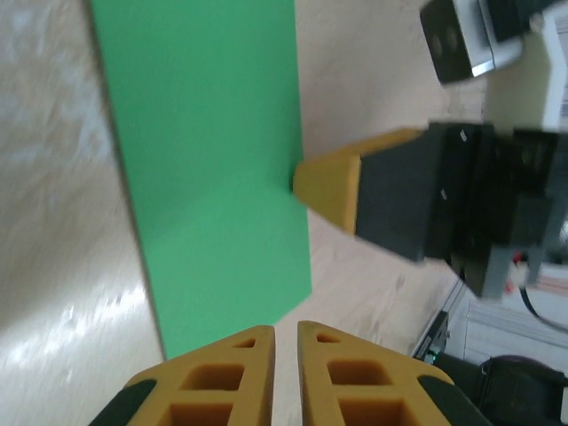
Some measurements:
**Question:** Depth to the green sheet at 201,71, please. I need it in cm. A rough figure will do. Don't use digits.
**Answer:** Thirteen centimetres.

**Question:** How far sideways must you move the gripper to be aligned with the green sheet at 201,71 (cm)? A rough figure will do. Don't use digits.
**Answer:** Left: three centimetres.

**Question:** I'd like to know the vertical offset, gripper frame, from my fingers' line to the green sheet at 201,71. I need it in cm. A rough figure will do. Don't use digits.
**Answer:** Up: six centimetres.

